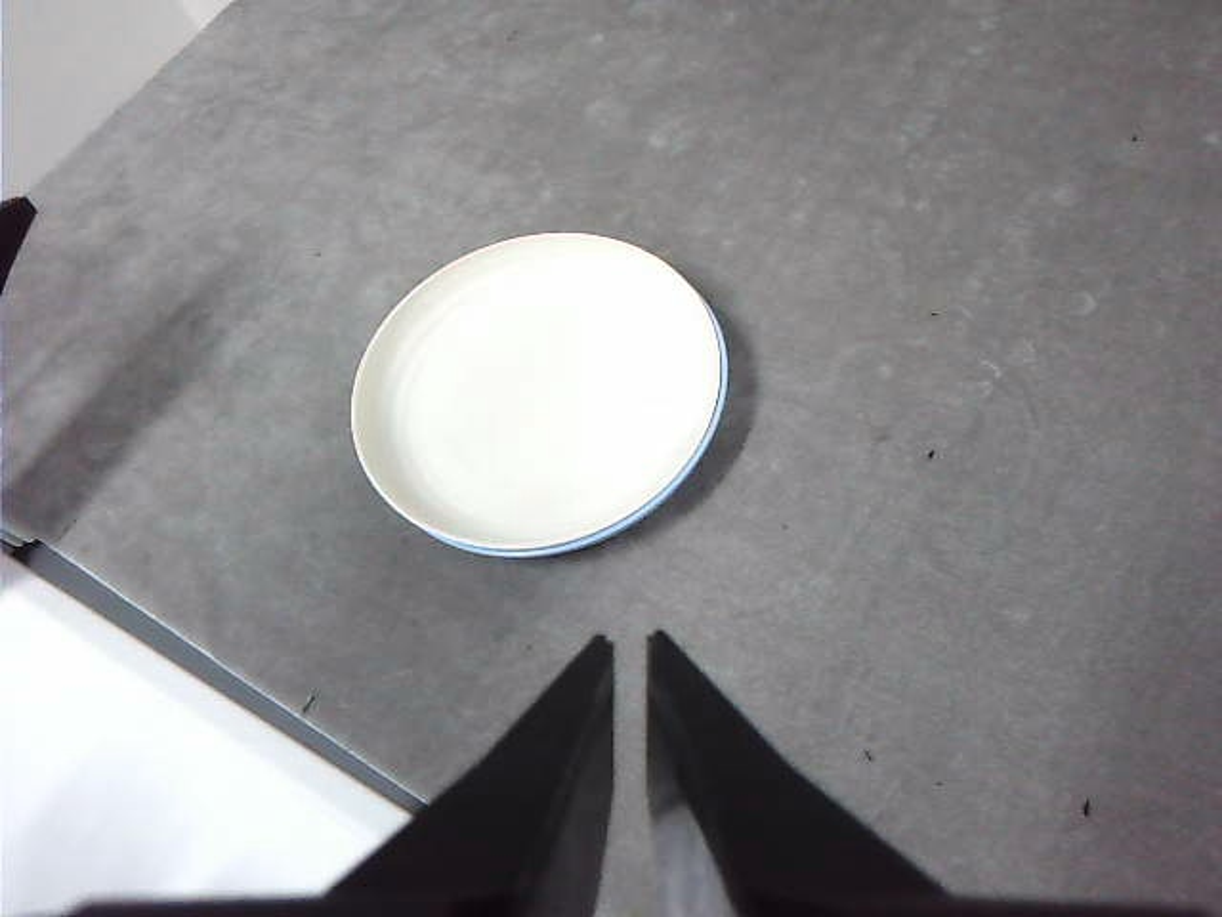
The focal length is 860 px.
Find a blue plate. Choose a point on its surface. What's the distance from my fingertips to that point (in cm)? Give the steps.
Where the fingertips would meet: at (633, 662), depth ≈ 12.3 cm
Blue plate: at (716, 409), depth ≈ 42.9 cm
Ahead = object depth − fingertip depth = 42.9 − 12.3 = 30.6 cm
Right of the fingertips ≈ 4.4 cm
Down from the fingertips ≈ -5.3 cm
Total distance = √(ahead² + right² + down²) = √(30.6² + 4.4² + (-5.3)²) = 31.4 cm
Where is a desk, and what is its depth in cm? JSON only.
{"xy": [955, 480], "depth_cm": 41.1}
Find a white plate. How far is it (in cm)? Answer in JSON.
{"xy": [539, 388], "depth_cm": 48.7}
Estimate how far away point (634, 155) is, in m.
0.58
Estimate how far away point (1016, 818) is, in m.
0.34
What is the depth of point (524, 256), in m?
0.52
